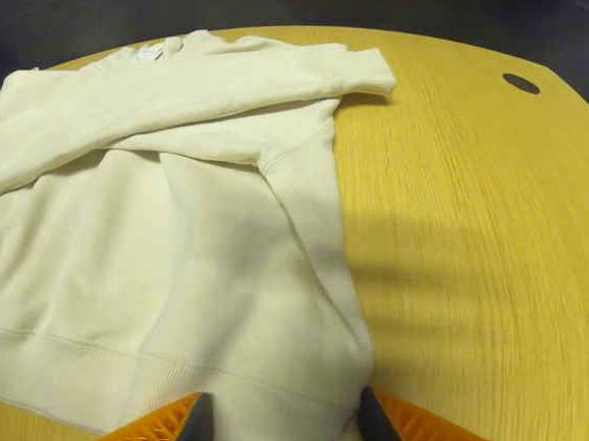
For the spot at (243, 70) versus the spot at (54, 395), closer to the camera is the spot at (54, 395).
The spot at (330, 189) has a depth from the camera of 0.206 metres.
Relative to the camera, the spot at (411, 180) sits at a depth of 0.227 metres.
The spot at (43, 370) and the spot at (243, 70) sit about 0.345 metres from each other.
